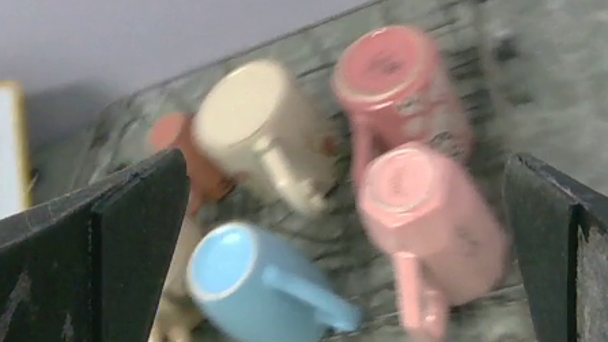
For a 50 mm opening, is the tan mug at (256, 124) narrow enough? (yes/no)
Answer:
No.
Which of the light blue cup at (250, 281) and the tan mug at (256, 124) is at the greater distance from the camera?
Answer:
tan mug
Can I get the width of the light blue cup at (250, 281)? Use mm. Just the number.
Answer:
75
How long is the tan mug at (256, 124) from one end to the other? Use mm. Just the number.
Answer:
144
